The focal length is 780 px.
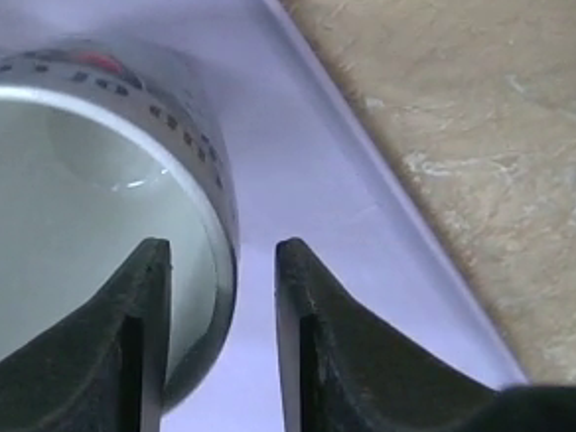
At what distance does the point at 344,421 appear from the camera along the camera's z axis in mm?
66

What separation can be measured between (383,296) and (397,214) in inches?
1.06

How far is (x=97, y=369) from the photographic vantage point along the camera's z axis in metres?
0.09

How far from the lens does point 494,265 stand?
0.23 metres

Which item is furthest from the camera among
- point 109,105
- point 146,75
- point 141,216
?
point 141,216

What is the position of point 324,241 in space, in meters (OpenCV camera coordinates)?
(0.010, 0.007, 0.224)

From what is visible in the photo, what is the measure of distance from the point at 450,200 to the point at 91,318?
142mm

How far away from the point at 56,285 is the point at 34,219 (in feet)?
0.06

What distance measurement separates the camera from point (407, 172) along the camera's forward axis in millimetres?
219

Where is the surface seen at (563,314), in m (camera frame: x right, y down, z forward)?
(0.082, 0.029, 0.240)

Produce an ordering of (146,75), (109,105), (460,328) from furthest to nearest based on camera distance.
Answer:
(460,328), (146,75), (109,105)

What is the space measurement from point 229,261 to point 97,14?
0.324ft

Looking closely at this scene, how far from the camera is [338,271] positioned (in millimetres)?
228

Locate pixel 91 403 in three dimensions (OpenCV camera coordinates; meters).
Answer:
(-0.019, 0.018, 0.075)

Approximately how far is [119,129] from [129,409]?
4.7 cm

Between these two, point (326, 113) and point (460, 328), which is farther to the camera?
point (460, 328)

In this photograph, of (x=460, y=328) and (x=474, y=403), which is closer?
(x=474, y=403)

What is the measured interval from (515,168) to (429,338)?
0.188 ft

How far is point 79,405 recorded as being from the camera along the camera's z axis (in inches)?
2.86

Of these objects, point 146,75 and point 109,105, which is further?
point 146,75

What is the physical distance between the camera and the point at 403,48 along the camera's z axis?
204mm

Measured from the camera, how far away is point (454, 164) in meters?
0.22

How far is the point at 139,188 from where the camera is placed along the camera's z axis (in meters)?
0.21
